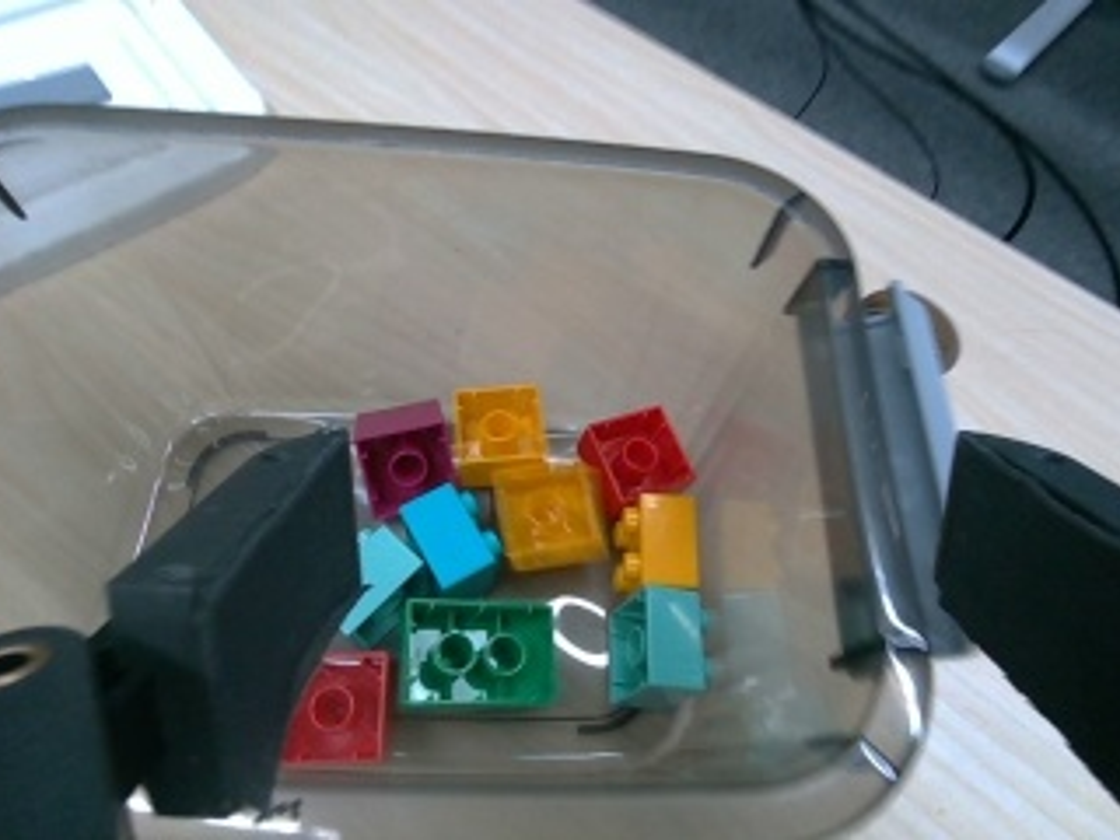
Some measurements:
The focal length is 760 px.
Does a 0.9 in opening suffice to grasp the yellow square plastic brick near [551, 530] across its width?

No

